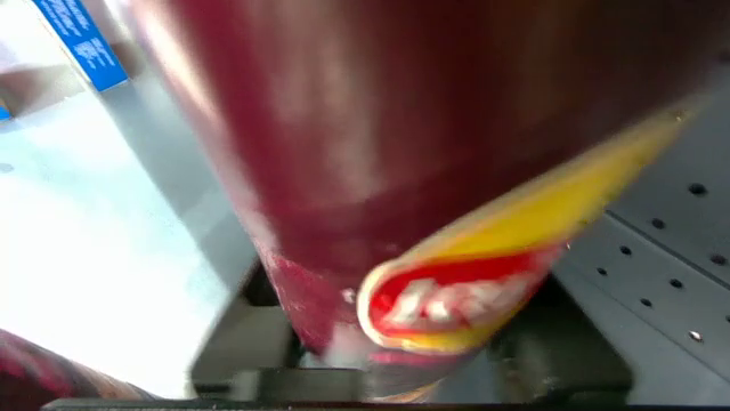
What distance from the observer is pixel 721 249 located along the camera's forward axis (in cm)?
15.3

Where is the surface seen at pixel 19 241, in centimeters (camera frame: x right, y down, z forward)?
(-24.7, 2.6, 26.5)

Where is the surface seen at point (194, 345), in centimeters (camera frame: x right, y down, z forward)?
(-10.0, 8.3, 21.8)

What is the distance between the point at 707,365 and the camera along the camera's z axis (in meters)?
0.18

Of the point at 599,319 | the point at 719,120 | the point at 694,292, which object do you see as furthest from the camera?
the point at 599,319

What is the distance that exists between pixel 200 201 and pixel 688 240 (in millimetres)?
297

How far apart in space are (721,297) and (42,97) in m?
0.55

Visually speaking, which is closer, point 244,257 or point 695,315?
point 695,315

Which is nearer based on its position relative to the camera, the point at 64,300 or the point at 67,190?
the point at 64,300

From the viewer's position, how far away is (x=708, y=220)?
0.15 m

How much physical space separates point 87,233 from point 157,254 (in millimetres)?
61

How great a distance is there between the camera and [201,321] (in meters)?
0.23

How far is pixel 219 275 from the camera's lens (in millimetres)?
247

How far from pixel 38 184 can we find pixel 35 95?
0.14 metres

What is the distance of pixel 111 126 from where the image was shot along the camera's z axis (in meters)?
0.34

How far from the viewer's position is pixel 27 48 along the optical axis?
0.44 metres

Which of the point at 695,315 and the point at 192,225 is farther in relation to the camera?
the point at 192,225

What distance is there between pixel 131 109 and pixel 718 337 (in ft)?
1.51

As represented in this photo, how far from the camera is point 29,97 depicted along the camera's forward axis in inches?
14.81

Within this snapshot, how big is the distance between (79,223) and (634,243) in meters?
0.36

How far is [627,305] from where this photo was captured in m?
0.20

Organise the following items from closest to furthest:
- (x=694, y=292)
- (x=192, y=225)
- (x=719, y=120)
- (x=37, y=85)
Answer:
(x=719, y=120) → (x=694, y=292) → (x=192, y=225) → (x=37, y=85)

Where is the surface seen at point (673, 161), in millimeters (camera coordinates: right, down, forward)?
(126, -18, 150)
